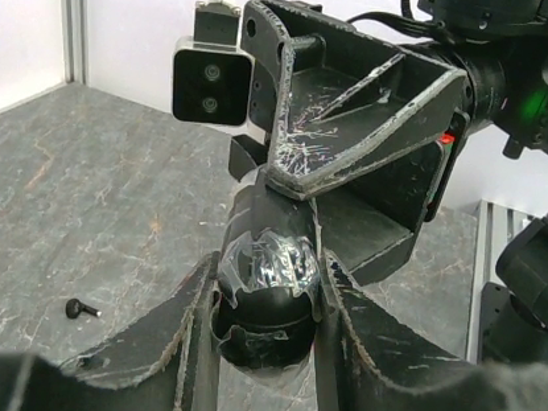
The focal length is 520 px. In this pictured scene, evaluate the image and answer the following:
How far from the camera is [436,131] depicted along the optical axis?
17.8 centimetres

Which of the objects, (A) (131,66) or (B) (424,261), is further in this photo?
(A) (131,66)

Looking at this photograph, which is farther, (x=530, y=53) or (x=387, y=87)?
(x=530, y=53)

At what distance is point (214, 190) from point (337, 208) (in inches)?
19.38

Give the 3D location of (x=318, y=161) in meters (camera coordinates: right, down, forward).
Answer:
(0.012, -0.012, 0.141)

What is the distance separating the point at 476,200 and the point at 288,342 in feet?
2.526

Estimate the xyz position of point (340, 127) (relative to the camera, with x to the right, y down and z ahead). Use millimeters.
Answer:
(21, -24, 162)

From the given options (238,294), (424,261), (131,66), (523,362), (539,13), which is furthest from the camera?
(131,66)

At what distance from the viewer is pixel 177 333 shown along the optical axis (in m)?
0.085

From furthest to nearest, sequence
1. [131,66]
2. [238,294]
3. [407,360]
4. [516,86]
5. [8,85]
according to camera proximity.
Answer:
1. [131,66]
2. [8,85]
3. [516,86]
4. [238,294]
5. [407,360]

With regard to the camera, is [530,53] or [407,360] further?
[530,53]

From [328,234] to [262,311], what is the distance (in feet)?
0.313

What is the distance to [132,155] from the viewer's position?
0.730m

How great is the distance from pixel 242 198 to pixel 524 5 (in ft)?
0.579

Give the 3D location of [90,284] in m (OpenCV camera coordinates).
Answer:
(-0.183, 0.079, 0.518)

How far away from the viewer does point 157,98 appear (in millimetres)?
900

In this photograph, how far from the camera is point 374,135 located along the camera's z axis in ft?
0.507

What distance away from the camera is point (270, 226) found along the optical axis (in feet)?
0.406

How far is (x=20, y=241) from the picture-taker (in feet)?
1.809

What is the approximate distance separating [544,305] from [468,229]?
0.281m

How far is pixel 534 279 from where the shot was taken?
0.449m

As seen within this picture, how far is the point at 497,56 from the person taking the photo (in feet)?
0.883

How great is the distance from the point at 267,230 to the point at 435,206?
11.2 cm
